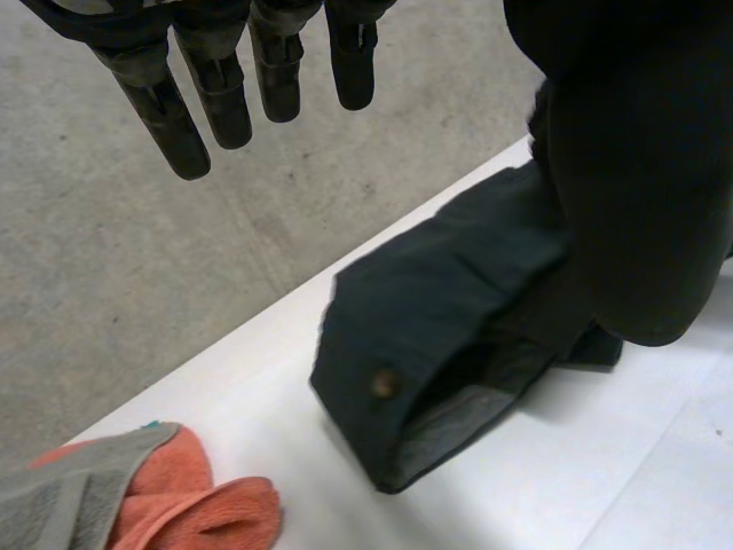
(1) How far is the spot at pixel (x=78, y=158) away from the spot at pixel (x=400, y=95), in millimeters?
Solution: 492 millimeters
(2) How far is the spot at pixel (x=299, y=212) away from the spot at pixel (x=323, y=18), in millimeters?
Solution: 296 millimeters
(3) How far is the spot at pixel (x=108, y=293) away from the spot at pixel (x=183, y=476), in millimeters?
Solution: 333 millimeters
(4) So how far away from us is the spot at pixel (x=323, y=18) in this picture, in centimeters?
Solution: 67.8 centimeters
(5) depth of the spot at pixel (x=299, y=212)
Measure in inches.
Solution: 27.3 inches
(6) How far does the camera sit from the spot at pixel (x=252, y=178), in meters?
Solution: 0.651 meters
